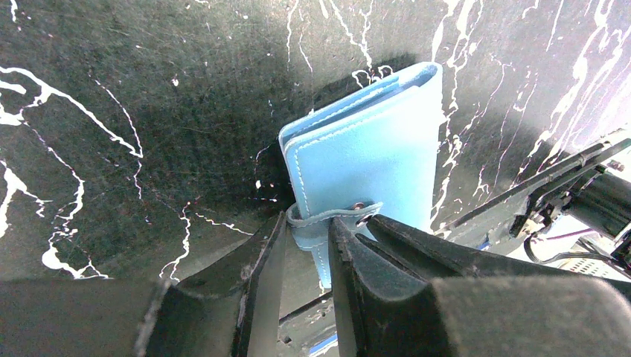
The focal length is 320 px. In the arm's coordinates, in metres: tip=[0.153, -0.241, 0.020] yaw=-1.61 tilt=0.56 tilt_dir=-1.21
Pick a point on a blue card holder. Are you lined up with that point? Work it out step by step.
Blue card holder: pixel (372, 156)
Going straight down, the gripper lands at: (304, 219)
Gap right in the picture ≈ 0.026 m
Gap up in the picture ≈ 0.033 m
Picture right, in the arm's axes = (cos(yaw), sin(yaw)) = (cos(-1.61), sin(-1.61)) = (-0.039, -0.999)
Picture up, in the arm's axes = (-sin(yaw), cos(yaw)) = (0.999, -0.039)
Move = gap right × picture right + gap up × picture up = 0.026 × (-0.039, -0.999) + 0.033 × (0.999, -0.039) = (0.032, -0.027) m
Target = tip + move = (0.153, -0.241) + (0.032, -0.027) = (0.185, -0.268) m
Length of the move = √(0.032² + (-0.027)²) = 0.042 m
Lined up (within 0.02 m)? 0.042 ≥ 0.02, so no
